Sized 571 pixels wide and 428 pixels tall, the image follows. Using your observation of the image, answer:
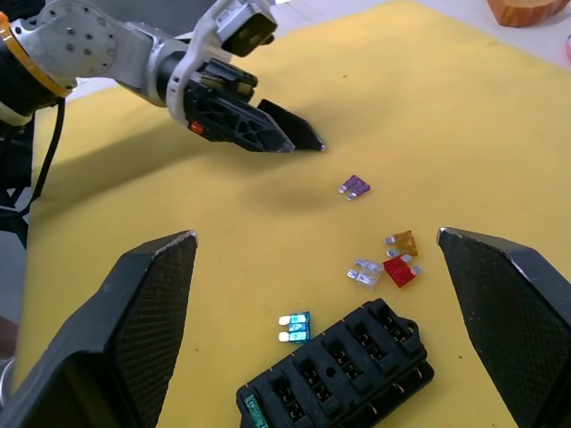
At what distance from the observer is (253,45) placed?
0.288 m

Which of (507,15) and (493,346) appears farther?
(507,15)

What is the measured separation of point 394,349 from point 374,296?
0.162 ft

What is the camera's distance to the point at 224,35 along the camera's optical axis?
0.268m

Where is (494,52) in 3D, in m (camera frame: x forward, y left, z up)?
(0.388, -0.234, 0.181)

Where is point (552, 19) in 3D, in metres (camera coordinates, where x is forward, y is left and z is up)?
(0.436, -0.336, 0.245)

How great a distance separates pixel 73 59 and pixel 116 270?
280 mm

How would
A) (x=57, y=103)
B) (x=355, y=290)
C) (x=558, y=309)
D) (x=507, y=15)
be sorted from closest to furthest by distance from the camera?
(x=558, y=309)
(x=355, y=290)
(x=57, y=103)
(x=507, y=15)

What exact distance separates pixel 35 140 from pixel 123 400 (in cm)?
43.9

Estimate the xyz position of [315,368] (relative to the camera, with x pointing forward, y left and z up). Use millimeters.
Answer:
(185, -16, -81)

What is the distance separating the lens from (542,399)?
0.063m

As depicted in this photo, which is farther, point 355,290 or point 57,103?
point 57,103

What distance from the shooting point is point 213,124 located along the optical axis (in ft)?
0.900

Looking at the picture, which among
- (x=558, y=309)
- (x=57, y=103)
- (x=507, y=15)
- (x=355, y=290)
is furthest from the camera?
(x=507, y=15)

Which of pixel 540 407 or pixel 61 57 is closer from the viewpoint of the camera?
pixel 540 407

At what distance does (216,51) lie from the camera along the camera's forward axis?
28.2 centimetres

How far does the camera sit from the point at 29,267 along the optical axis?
292 millimetres

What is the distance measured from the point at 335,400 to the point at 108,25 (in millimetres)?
312

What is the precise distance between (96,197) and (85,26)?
14.5 centimetres

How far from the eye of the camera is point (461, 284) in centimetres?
9.3

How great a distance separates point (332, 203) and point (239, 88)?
123mm

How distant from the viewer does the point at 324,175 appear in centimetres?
30.5

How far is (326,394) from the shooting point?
180 millimetres
